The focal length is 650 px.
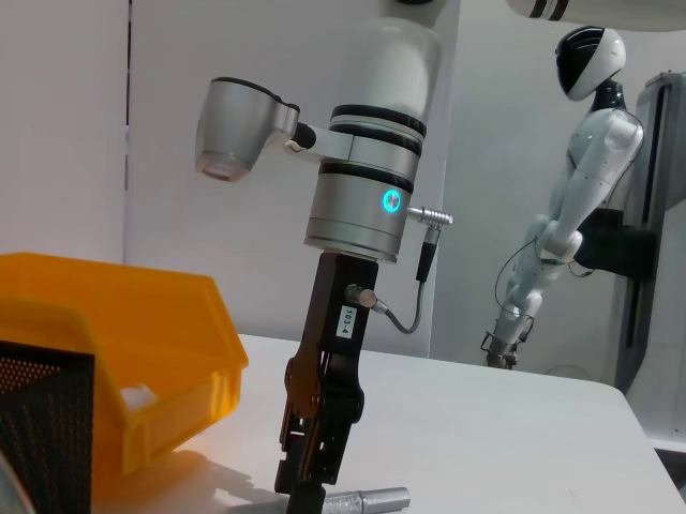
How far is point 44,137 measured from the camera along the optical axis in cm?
67.8

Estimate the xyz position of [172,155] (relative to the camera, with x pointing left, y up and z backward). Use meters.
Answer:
(0.206, 0.131, -0.824)

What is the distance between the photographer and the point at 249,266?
0.83m

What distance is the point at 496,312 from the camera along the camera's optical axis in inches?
108.21

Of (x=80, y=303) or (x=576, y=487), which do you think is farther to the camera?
(x=80, y=303)

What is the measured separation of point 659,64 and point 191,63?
2.22m

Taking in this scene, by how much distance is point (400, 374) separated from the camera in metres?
0.69

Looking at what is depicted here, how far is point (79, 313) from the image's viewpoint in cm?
36.5

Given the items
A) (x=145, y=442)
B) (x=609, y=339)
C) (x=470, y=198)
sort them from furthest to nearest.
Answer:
(x=470, y=198), (x=609, y=339), (x=145, y=442)

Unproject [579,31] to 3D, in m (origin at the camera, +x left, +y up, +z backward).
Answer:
(-0.685, 0.644, -1.855)

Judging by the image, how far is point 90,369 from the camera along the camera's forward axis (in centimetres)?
31.4

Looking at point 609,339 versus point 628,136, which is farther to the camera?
point 609,339

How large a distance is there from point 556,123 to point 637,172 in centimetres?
67.9

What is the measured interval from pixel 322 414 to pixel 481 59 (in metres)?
2.48

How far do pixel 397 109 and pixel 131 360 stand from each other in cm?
28.6

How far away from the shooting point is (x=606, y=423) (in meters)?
0.59

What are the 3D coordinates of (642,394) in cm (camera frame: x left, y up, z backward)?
(-87.8, -38.6, -188.7)

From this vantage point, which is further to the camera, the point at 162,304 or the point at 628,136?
the point at 628,136

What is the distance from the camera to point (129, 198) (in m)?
0.84

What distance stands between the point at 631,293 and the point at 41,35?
1.78 metres

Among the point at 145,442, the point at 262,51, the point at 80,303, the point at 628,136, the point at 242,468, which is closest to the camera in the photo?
the point at 145,442

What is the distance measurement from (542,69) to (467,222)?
0.66 meters

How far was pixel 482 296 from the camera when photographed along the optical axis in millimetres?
2720
